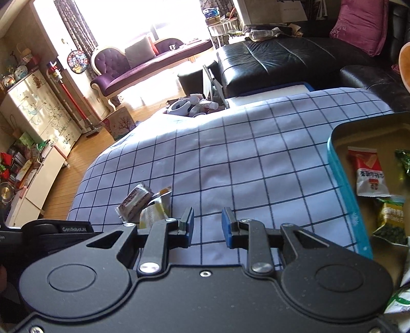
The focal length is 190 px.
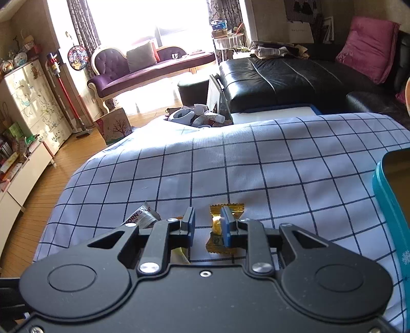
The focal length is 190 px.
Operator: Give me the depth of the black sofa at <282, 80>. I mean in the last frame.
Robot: 1007 mm
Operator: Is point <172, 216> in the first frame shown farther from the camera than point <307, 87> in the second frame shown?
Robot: Nope
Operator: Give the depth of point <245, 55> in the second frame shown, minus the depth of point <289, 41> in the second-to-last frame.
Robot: 520 mm
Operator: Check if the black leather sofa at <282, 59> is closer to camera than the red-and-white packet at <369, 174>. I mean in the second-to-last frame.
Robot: Nope
